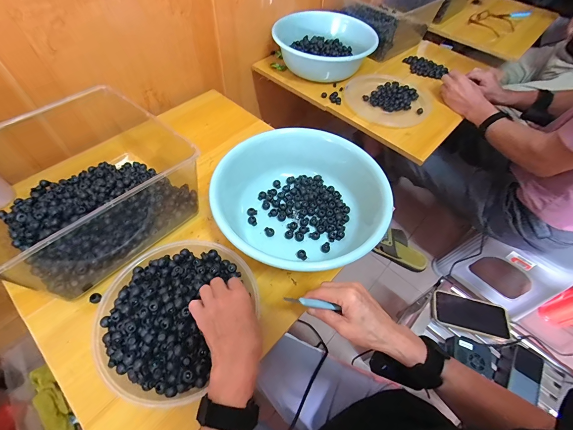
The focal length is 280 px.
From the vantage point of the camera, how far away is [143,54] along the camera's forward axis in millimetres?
628

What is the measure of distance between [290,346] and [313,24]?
91.0 cm

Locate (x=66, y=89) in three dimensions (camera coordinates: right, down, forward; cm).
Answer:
(-43.7, -24.9, 55.5)

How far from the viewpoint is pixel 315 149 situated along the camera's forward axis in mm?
568

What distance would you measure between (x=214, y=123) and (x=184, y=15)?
0.794ft

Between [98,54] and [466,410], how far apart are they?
82.9 centimetres

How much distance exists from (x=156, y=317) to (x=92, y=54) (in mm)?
533

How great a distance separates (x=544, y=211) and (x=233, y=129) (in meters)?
0.783

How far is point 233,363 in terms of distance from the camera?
0.297 m

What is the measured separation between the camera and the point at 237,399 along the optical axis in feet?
0.914

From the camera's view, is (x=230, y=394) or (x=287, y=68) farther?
(x=287, y=68)

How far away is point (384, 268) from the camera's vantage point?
3.464 feet

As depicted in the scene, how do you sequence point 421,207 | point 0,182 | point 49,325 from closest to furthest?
point 49,325 → point 0,182 → point 421,207

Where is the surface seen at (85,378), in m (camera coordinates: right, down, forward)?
(-0.279, 0.227, 0.388)

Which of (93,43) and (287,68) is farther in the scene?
(287,68)

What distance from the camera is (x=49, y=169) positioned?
0.594 meters

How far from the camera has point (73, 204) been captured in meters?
0.487

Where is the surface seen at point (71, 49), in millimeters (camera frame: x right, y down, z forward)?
(-406, -312, 526)

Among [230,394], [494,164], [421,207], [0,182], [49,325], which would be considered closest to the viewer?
[230,394]

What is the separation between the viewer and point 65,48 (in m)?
0.519

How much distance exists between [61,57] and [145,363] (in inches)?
22.34

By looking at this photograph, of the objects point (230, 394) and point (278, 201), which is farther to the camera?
point (278, 201)

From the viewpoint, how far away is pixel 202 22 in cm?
68.0
